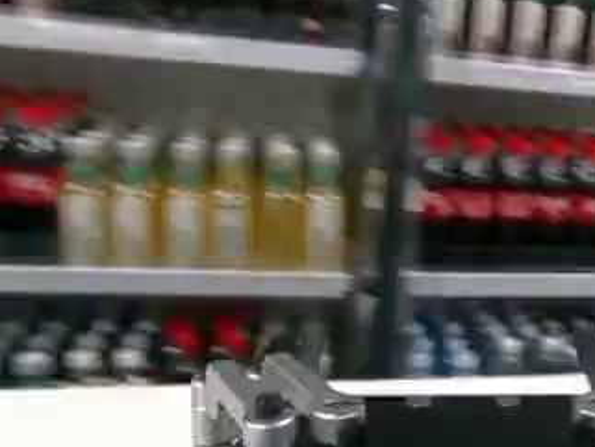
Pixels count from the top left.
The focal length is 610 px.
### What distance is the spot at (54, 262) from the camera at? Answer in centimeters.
99.9 cm

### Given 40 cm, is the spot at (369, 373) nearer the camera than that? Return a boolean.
false

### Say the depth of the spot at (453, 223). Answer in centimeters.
102.3 cm

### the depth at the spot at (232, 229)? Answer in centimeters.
100.3 cm

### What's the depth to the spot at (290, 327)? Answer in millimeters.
1173 mm

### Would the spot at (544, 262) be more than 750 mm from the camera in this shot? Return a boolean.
true

